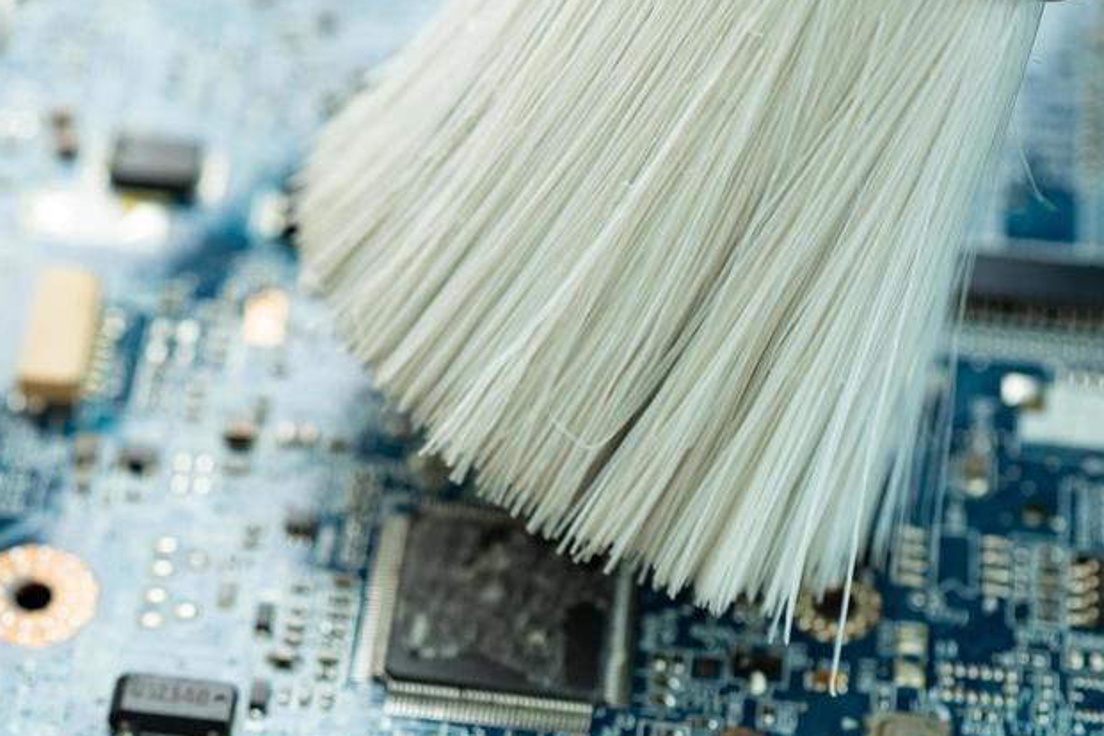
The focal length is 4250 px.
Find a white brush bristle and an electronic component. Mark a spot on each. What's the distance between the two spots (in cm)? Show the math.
White brush bristle: pixel (678, 200), depth ≈ 24.0 cm
Electronic component: pixel (495, 623), depth ≈ 25.3 cm
Gap in the image plane ≈ 2.7 cm
Depth gap = 25.3 - 24.0 = 1.3 cm
Straight-line distance = √(gap in the image plane² + depth gap²) = √(2.7² + 1.3²) = 3.0 cm
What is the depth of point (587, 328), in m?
0.24
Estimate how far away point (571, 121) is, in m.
0.24
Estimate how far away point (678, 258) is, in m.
0.24
